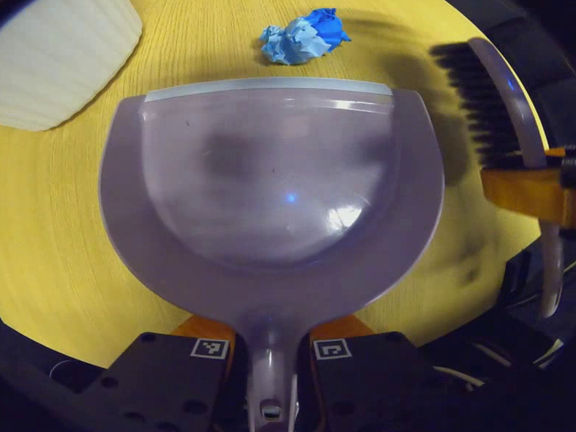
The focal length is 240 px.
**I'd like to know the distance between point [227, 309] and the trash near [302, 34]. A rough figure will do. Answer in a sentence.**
Measured in 3D, the distance from point [227, 309] to the trash near [302, 34] is 8 inches.

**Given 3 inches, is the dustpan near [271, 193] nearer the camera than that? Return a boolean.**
false

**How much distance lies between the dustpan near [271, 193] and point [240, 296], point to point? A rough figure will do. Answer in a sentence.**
In the real scene, the dustpan near [271, 193] and point [240, 296] are separated by 3 inches, point to point.

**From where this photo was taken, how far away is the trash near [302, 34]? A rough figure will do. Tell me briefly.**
The depth at the trash near [302, 34] is 5 inches.

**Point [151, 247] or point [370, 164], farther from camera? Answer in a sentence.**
Out of point [151, 247] and point [370, 164], the one further from the camera is point [370, 164].

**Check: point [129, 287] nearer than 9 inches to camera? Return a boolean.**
true

